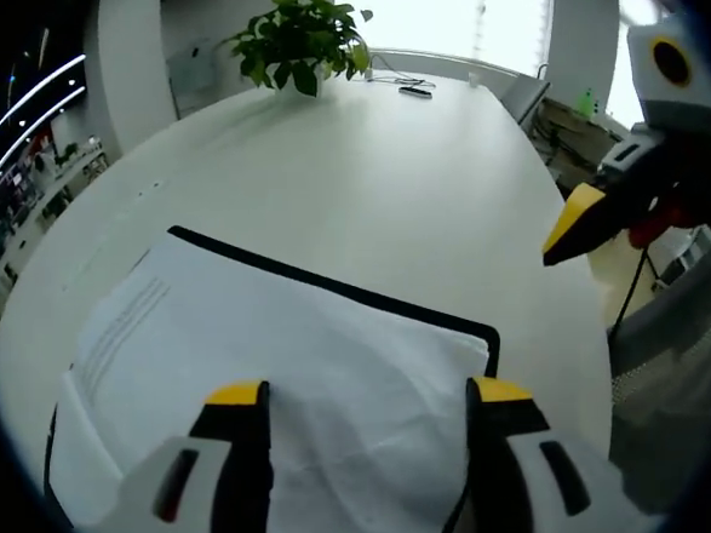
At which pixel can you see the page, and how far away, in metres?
(281, 340), 0.135 metres

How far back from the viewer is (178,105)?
2.151m

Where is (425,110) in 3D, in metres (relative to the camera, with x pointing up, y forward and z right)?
(0.360, 0.494, 0.158)

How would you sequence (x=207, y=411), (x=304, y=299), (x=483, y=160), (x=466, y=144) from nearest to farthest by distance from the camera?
(x=207, y=411), (x=304, y=299), (x=483, y=160), (x=466, y=144)

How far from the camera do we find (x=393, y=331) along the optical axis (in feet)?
0.443

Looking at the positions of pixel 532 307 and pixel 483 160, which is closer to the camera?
pixel 532 307

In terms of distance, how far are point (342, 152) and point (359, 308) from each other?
249 millimetres

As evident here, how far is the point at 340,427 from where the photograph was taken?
10.3cm

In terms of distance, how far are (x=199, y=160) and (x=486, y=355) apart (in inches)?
18.52

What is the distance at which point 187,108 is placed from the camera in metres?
2.187

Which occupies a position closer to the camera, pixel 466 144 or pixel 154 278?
pixel 154 278

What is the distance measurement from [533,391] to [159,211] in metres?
0.418

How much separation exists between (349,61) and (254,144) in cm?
43.6

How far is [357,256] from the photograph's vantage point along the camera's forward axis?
0.190m

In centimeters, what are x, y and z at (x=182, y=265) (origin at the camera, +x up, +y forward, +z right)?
(0.1, 18.0, -14.6)

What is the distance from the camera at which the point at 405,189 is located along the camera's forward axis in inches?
9.89

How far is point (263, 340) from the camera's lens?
13.6cm

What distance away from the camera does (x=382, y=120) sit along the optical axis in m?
0.422
